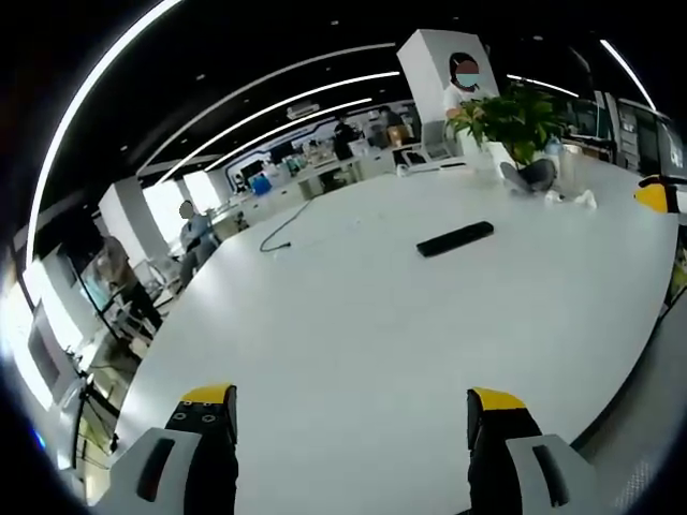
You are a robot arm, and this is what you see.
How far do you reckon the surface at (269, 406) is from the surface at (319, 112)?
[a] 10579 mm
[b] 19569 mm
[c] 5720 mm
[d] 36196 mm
[c]
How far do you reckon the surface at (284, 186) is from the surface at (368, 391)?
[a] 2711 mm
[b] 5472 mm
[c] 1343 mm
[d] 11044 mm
[a]
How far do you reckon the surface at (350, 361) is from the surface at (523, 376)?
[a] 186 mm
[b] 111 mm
[a]
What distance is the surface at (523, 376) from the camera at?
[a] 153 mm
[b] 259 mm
[a]
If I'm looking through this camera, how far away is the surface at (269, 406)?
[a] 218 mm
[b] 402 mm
[a]
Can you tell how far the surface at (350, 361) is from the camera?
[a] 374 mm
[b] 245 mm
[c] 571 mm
[b]
